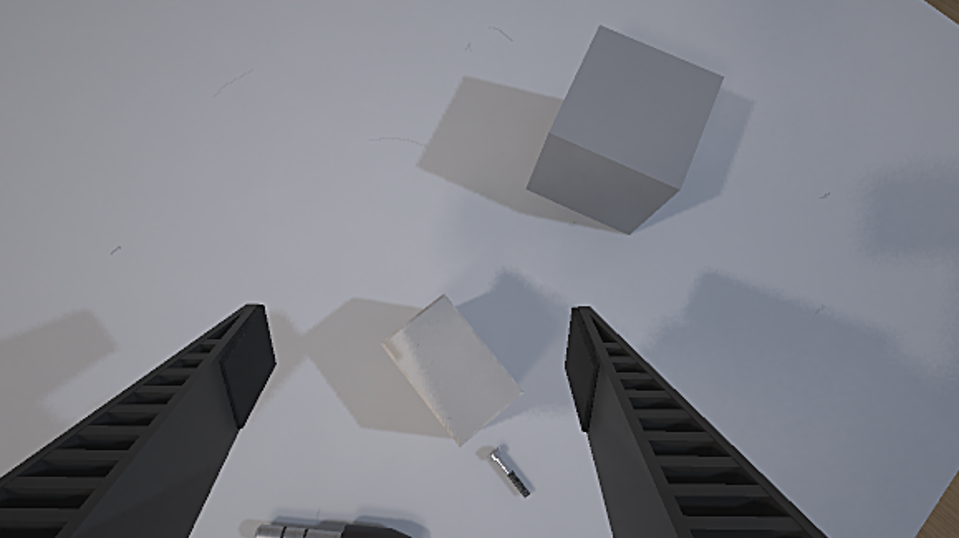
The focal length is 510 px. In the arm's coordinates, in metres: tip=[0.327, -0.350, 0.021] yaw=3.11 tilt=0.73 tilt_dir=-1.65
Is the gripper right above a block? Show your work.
Block: pixel (452, 369)
Where the gripper would land if lowered straight down: (424, 355)
Error right in the picture ≈ 0.009 m
Error up in the picture ≈ -0.005 m
Picture right, in the arm's axes = (cos(yaw), sin(yaw)) = (cos(3.11), sin(3.11)) = (-1.000, 0.032)
Picture up, in the arm's axes = (-sin(yaw), cos(yaw)) = (-0.032, -1.000)
Move = error right × picture right + error up × picture up = 0.009 × (-1.000, 0.032) + (-0.005) × (-0.032, -1.000) = (-0.009, 0.005) m
New position = tip + move = (0.327, -0.350) + (-0.009, 0.005) = (0.318, -0.345) m
Distance to move = √((-0.009)² + 0.005²) = 0.010 m
Lined up (within 0.02 m)? 0.010 < 0.02, so yes
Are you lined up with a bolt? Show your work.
Bolt: pixel (507, 470)
Where the gripper would land if lowered straight down: (424, 355)
Error right in the picture ≈ 0.030 m
Error up in the picture ≈ -0.039 m
Picture right, in the arm's axes = (cos(yaw), sin(yaw)) = (cos(3.11), sin(3.11)) = (-1.000, 0.032)
Picture up, in the arm's axes = (-sin(yaw), cos(yaw)) = (-0.032, -1.000)
Move = error right × picture right + error up × picture up = 0.030 × (-1.000, 0.032) + (-0.039) × (-0.032, -1.000) = (-0.029, 0.040) m
New position = tip + move = (0.327, -0.350) + (-0.029, 0.040) = (0.298, -0.310) m
Distance to move = √((-0.029)² + 0.040²) = 0.049 m
Lined up (within 0.02 m)? 0.049 ≥ 0.02, so no
